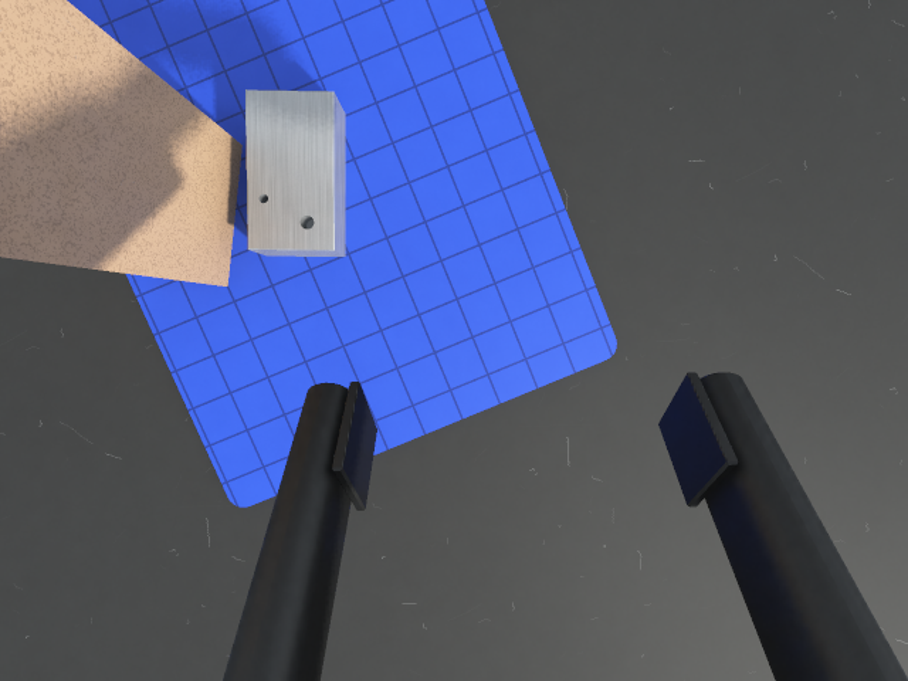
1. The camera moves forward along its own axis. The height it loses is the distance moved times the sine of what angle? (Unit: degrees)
87
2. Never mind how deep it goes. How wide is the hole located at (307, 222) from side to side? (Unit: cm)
0.7
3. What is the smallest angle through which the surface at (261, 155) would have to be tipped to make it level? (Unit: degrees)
0
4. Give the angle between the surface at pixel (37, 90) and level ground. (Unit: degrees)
90
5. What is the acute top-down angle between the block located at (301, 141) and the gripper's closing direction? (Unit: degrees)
87
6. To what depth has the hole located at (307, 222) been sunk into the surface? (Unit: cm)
0.9
